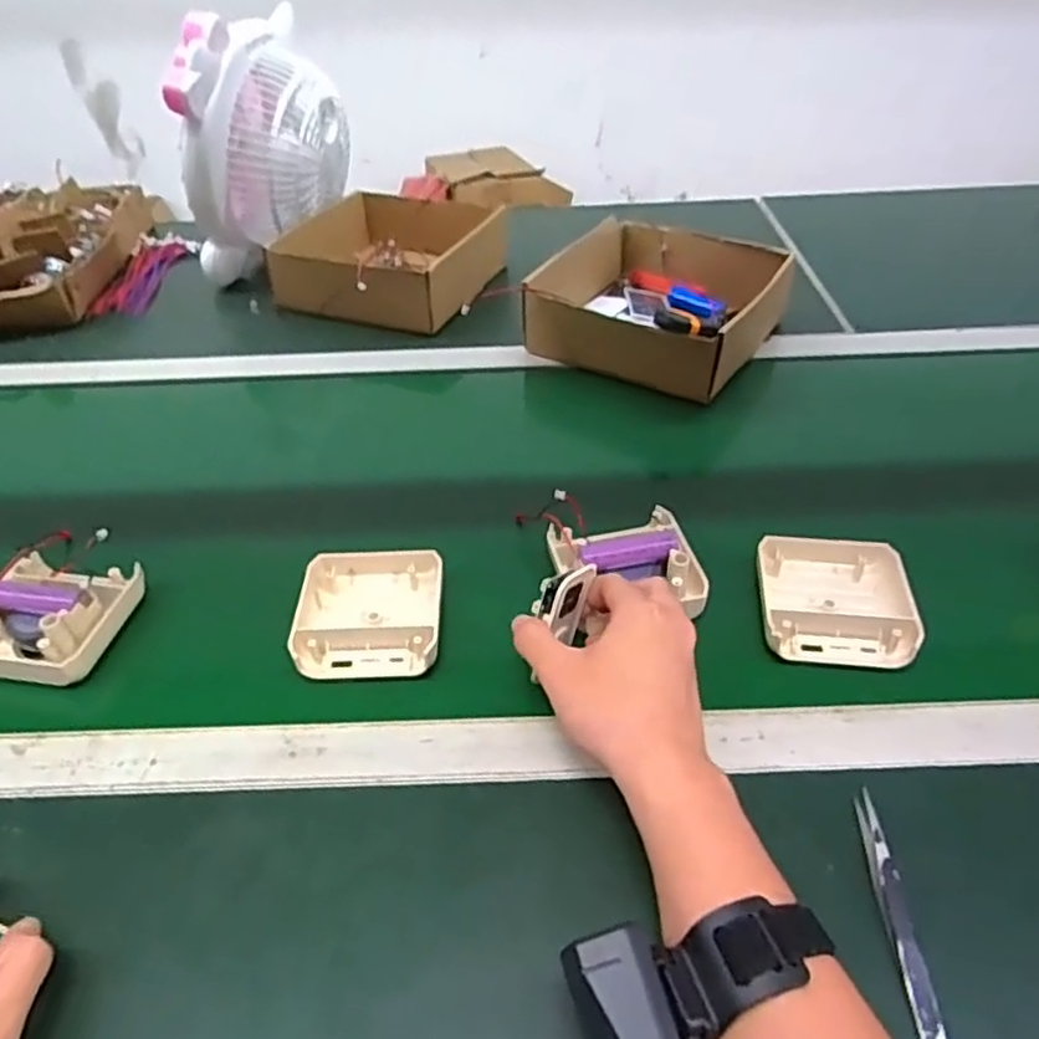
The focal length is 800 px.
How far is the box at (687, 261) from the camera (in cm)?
79.6
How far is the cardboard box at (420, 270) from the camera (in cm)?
90.9
